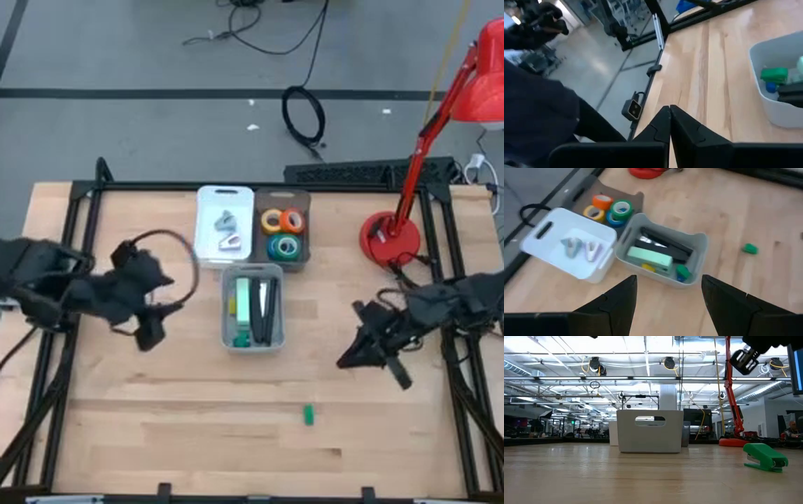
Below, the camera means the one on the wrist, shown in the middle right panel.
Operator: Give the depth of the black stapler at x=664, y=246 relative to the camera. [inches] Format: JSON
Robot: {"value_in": 16.1}
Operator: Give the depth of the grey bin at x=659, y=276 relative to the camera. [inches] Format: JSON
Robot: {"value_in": 12.9}
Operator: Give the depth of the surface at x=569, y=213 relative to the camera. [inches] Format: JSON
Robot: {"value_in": 15.7}
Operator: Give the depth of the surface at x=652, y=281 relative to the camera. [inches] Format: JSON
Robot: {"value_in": 15.6}
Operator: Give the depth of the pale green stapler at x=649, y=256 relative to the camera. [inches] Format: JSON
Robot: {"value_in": 14.7}
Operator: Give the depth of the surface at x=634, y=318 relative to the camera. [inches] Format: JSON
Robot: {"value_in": 14.1}
